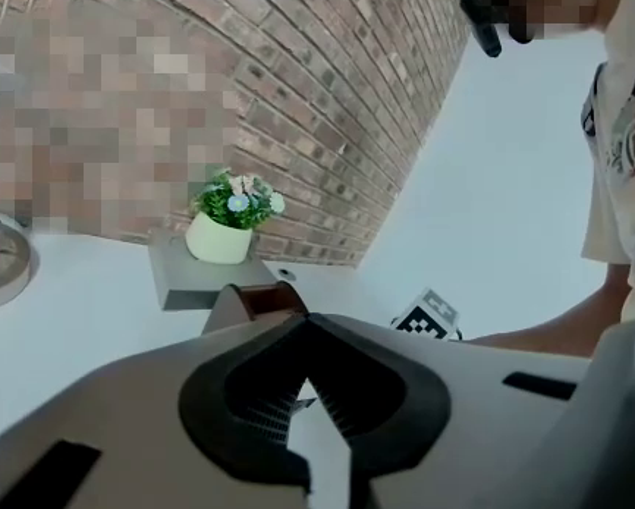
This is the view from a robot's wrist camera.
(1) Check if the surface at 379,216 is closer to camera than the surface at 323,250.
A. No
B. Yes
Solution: A. No
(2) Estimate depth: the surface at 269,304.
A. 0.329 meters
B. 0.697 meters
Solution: A. 0.329 meters
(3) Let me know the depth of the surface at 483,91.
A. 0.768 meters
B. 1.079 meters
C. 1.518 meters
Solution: A. 0.768 meters
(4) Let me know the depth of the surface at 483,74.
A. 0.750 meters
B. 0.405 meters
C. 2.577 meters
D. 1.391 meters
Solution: A. 0.750 meters
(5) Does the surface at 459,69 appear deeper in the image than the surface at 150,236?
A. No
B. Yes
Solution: B. Yes
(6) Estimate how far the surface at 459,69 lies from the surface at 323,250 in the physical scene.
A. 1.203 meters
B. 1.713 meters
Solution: A. 1.203 meters
